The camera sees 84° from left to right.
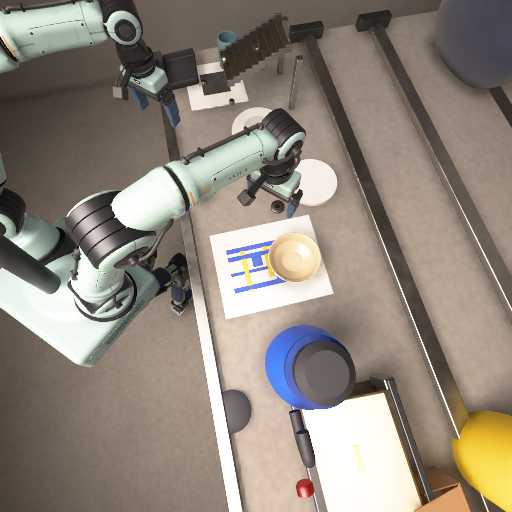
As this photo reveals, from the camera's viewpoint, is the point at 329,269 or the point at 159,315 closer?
the point at 329,269

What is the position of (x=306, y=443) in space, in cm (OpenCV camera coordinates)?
(8.2, 30.6, 46.6)

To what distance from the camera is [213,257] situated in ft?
2.83

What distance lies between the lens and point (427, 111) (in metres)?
1.03

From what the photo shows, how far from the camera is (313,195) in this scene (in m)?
0.91

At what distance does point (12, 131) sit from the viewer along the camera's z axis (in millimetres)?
1905

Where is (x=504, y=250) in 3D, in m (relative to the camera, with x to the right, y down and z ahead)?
(0.762, -0.017, 0.875)

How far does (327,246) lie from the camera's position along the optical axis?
0.88 m

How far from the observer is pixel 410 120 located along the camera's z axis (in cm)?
102.1

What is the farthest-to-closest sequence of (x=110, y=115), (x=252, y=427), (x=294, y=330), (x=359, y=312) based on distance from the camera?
(x=110, y=115) → (x=359, y=312) → (x=252, y=427) → (x=294, y=330)

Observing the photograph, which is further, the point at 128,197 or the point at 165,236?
the point at 165,236

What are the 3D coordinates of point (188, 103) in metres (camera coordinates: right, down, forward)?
(-0.246, -0.555, 1.039)

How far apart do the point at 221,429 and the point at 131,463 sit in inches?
38.14

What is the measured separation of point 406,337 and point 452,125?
2.552 feet

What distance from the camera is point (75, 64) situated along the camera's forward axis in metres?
1.88

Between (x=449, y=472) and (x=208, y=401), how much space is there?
1.03 meters

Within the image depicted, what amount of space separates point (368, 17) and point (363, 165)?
26.28 inches

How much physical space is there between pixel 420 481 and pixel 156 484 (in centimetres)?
119.7

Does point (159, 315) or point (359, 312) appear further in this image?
point (159, 315)

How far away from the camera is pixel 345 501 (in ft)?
2.04

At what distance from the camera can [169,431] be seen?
4.534 ft

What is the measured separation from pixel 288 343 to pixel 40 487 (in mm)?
1570

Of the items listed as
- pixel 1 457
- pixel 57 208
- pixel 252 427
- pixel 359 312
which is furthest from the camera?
pixel 57 208
